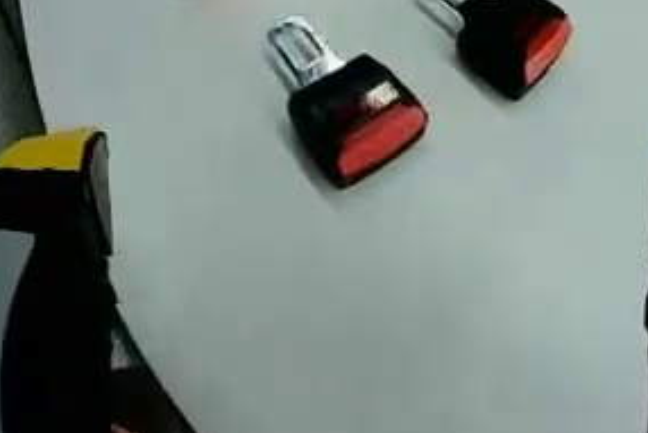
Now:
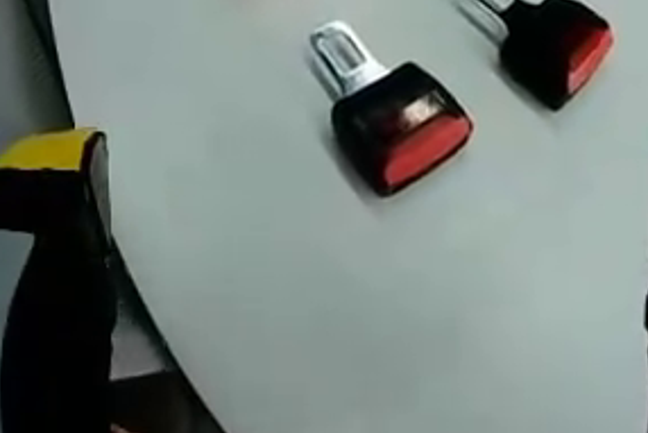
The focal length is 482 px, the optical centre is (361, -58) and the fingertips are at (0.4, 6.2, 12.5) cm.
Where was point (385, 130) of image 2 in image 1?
[341, 122]
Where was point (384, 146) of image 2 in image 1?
[340, 137]
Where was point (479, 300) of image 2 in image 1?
[441, 293]
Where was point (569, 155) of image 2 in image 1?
[530, 144]
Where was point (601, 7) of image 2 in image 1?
out of view
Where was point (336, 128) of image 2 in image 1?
[293, 120]
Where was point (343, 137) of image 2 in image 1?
[300, 129]
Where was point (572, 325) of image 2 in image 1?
[541, 318]
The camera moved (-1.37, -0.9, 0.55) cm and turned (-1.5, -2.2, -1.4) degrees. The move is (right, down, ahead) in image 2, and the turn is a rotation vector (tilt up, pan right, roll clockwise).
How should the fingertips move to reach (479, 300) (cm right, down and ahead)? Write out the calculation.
Match in image 1: (441, 293)
Lens distortion: too large to triangulate
Depth ≈ 16.1 cm
Right of the camera ≈ 5.1 cm
Down from the camera ≈ 15.5 cm
Offset = (right, down, depth) − fingertips = (5.1, 15.5, 16.1) − (0.4, 6.2, 12.5) = (4.7, 9.3, 3.6) cm
Between the fingers? no
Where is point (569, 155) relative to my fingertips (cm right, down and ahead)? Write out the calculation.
Match in image 1: (530, 144)
Lens distortion: too large to triangulate
Depth ≈ 21.2 cm
Right of the camera ≈ 10.6 cm
Down from the camera ≈ 10.9 cm
Offset = (right, down, depth) − fingertips = (10.6, 10.9, 21.2) − (0.4, 6.2, 12.5) = (10.2, 4.7, 8.7) cm
Between the fingers? no
